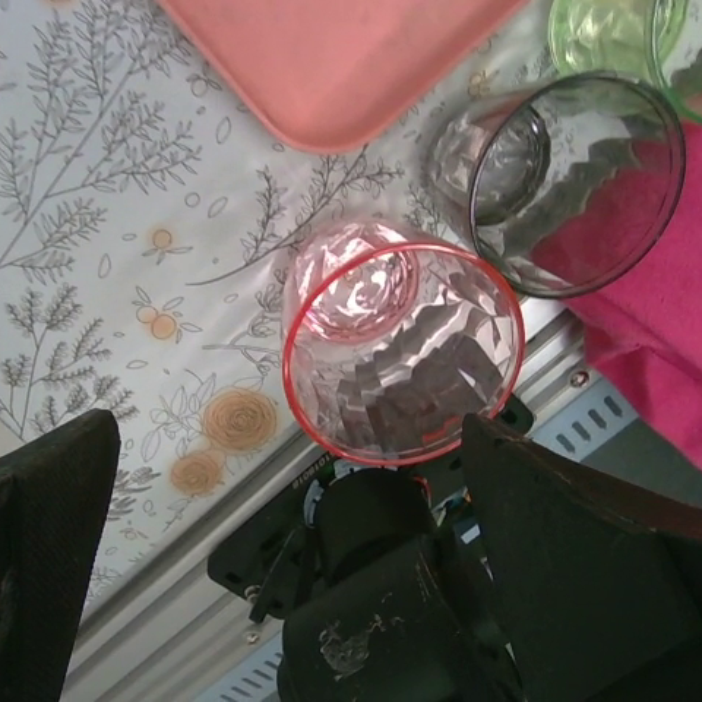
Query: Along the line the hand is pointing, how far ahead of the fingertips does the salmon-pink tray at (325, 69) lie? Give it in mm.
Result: That'd be 154 millimeters.
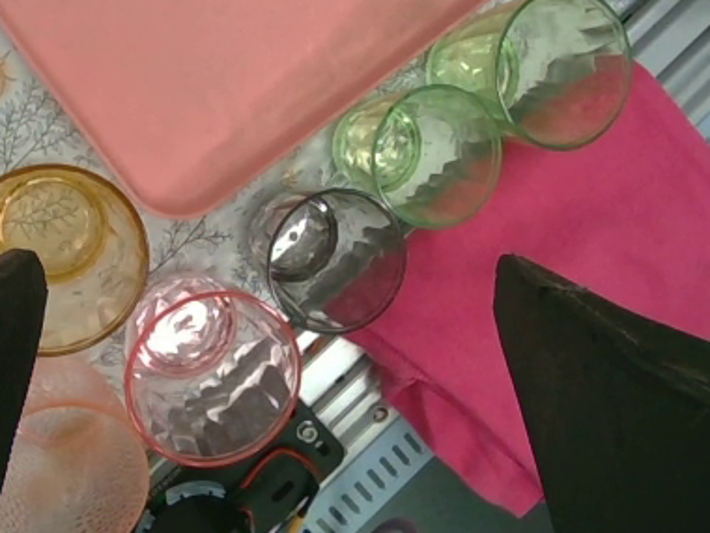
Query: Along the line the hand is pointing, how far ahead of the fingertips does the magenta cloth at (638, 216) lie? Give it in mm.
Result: That'd be 194 millimeters.
